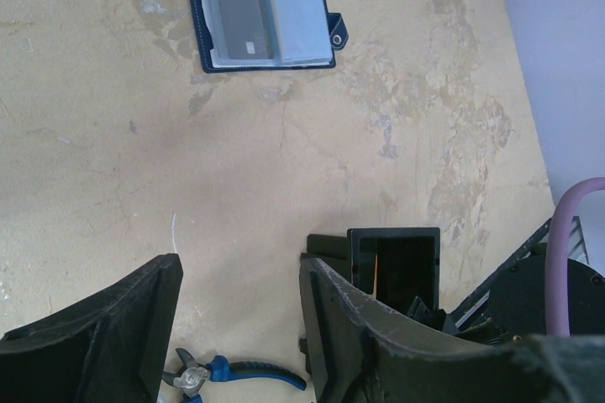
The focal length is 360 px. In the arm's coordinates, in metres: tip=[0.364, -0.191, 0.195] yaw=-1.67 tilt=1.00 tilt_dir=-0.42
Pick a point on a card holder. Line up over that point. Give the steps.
Card holder: at (256, 34)
Spot straight below the gripper: (153, 246)
Gap right in the image ≈ 0.087 m
Gap up in the image ≈ 0.205 m
Image right, in the arm's axes = (cos(yaw), sin(yaw)) = (cos(-1.67), sin(-1.67)) = (-0.099, -0.995)
Image up, in the arm's axes = (-sin(yaw), cos(yaw)) = (0.995, -0.099)
Move = gap right × image right + gap up × image up = 0.087 × (-0.099, -0.995) + 0.205 × (0.995, -0.099) = (0.195, -0.107) m
New position = tip + move = (0.364, -0.191) + (0.195, -0.107) = (0.559, -0.298) m
Distance to move = √(0.195² + (-0.107)²) = 0.222 m
Lined up before the move (within 0.02 m)? 0.222 ≥ 0.02, so no
